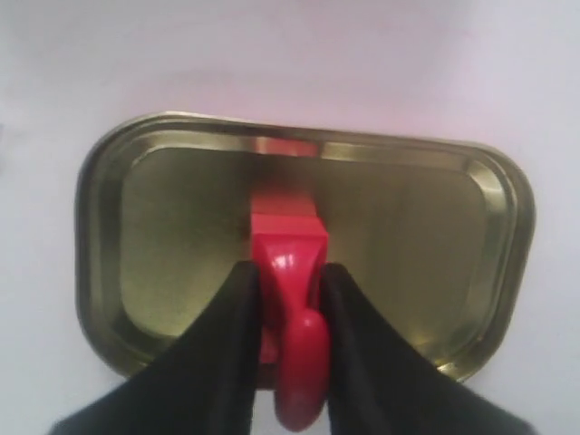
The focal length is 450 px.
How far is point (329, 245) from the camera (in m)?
0.14
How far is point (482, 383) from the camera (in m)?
0.16
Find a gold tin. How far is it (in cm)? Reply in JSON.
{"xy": [428, 217], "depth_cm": 14.4}
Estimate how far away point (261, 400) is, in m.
0.16
